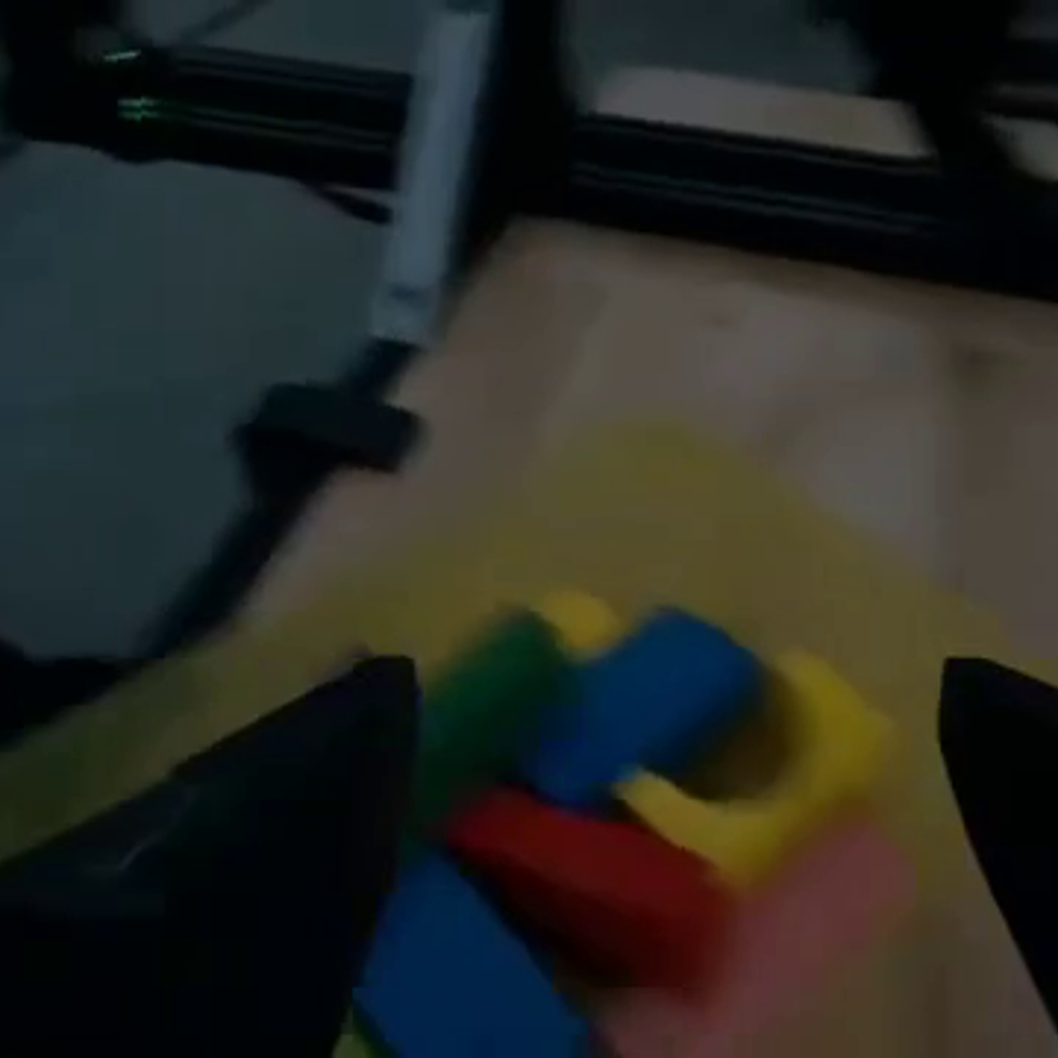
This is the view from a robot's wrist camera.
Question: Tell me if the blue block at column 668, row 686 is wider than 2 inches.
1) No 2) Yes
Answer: 1

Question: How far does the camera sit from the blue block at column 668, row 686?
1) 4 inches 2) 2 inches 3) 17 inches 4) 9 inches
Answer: 4

